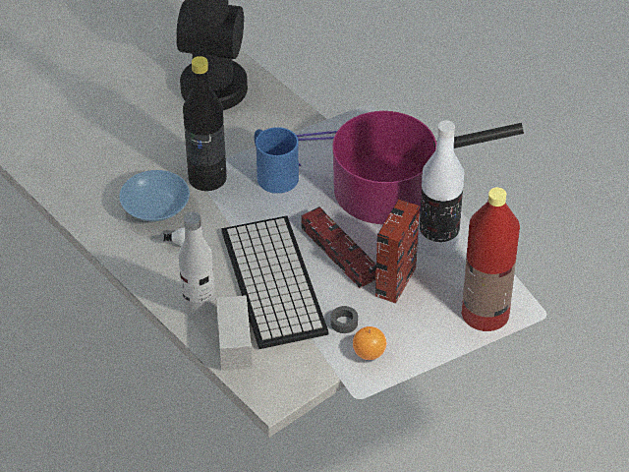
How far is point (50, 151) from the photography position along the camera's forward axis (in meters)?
3.512

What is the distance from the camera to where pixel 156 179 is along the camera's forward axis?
3431mm

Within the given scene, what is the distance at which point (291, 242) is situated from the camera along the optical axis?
130.53 inches

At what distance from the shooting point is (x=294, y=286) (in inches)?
127.52

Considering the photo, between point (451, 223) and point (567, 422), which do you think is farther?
point (567, 422)

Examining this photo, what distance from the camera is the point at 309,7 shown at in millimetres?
5088

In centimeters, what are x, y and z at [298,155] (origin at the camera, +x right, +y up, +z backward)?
(-3.1, 15.5, -340.5)

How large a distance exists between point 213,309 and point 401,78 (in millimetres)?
1799

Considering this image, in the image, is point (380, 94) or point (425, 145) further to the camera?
point (380, 94)

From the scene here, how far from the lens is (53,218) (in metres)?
3.388

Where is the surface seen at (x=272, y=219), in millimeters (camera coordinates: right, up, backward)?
(-80, 31, -3361)

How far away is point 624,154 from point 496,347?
76.6cm

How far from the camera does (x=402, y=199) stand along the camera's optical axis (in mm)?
3324

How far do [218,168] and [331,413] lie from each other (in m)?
0.894

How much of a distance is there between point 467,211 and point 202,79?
141.9 centimetres

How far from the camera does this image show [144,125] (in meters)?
3.564

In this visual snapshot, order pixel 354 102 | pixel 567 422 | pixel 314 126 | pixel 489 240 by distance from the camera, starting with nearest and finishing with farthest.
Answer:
pixel 489 240, pixel 314 126, pixel 567 422, pixel 354 102

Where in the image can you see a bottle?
(441, 197)
